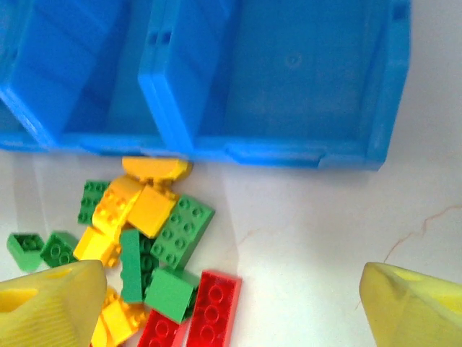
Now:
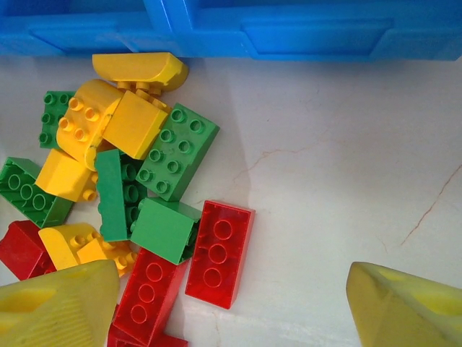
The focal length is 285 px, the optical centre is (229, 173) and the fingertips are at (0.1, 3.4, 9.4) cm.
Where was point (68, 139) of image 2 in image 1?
[101, 221]
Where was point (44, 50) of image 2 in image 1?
[86, 153]
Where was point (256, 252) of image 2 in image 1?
[243, 313]
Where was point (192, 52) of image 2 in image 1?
[194, 158]
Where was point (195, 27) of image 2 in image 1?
[195, 147]
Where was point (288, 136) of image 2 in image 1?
[267, 219]
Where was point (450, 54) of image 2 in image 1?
[371, 167]
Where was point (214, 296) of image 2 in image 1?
out of view
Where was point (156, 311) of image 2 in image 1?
out of view
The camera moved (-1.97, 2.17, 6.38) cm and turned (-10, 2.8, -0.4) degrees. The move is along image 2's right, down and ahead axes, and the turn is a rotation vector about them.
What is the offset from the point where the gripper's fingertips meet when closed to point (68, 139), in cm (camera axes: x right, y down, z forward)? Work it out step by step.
Match in image 1: (101, 221)
Lens distortion: small
With the camera's turn undone = (101, 221) rotated by (10, -2.8, 0.4) degrees = (86, 170)
Parallax in y = 170 - 139 = 31 px
Pixels from centre = 170 - 173 = -3 px
Depth = (focal length * move down - pixels from centre * move ahead) / parallax = (285 * 2.17 - (-3) * 6.38) / 31 = (618.45 - (-19.14)) / 31 = 637.59 / 31 = 20.6 cm
Right of the camera = (x - centre x) * depth / focal length = (68 - 229) * 20.6 / 285 = -11.6 cm
Down from the camera = (y - centre y) * depth / focal length = (139 - 173) * 20.6 / 285 = -2.5 cm
From the fingertips = (right, down, depth) - fingertips = (-11.6, -2.5, 20.6) - (0.1, 3.4, 9.4) = (-11.7, -5.9, 11.2) cm
Would the fingertips close on that exact spot? no
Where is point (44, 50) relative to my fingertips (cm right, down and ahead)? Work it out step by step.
Match in image 1: (86, 153)
Lens distortion: small
With the camera's turn undone = (86, 153) rotated by (10, -2.8, 0.4) degrees = (64, 99)
Parallax in y = 99 - 50 = 49 px
Pixels from centre = 99 - 173 = -74 px
Depth = (focal length * move down - pixels from centre * move ahead) / parallax = (285 * 2.17 - (-74) * 6.38) / 49 = (618.45 - (-472.12)) / 49 = 1090.57 / 49 = 22.3 cm
Right of the camera: about -14.7 cm
Down from the camera: about -9.7 cm
From the fingertips = (right, down, depth) - fingertips = (-14.7, -9.7, 22.3) - (0.1, 3.4, 9.4) = (-14.8, -13.1, 12.9) cm
Would the fingertips close on that exact spot? no
